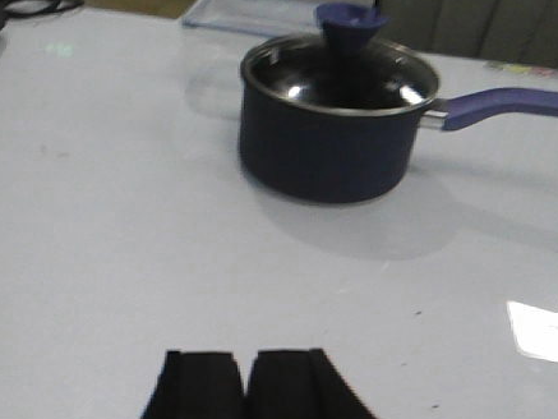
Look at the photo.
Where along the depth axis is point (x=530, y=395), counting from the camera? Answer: Around 40.7 cm.
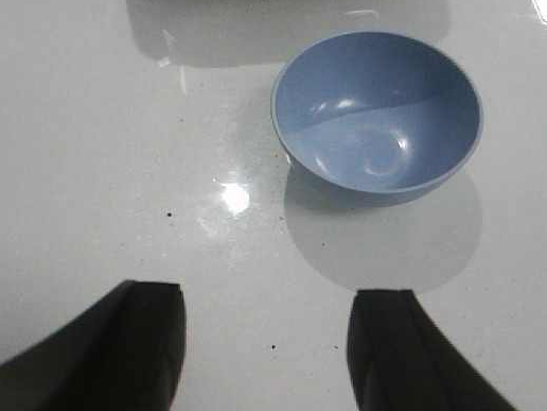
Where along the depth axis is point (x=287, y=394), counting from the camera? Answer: Around 30.5 cm.
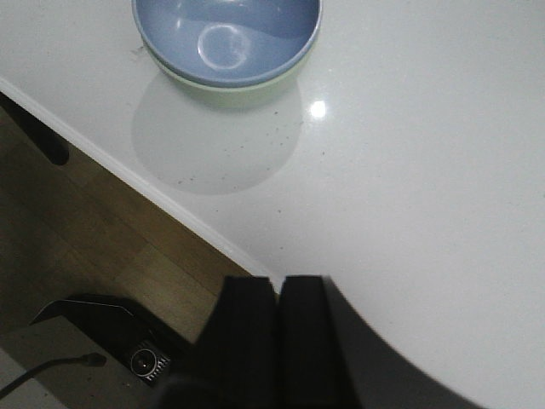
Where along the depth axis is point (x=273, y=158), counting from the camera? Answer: Around 34.1 cm.
